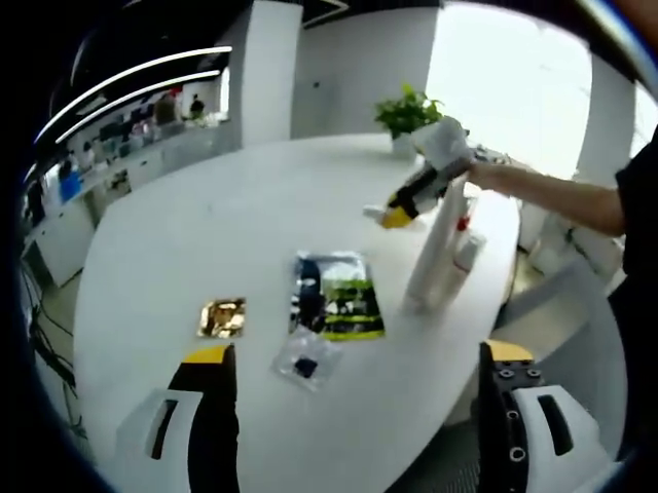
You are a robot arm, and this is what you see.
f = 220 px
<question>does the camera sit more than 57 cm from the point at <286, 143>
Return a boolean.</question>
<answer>true</answer>
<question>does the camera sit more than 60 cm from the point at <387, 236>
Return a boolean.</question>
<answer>false</answer>
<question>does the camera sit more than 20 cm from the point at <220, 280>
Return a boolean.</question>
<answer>true</answer>
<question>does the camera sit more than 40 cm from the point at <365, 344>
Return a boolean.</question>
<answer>false</answer>
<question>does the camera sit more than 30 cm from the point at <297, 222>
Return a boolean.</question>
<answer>true</answer>
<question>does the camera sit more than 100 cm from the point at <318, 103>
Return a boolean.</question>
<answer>true</answer>
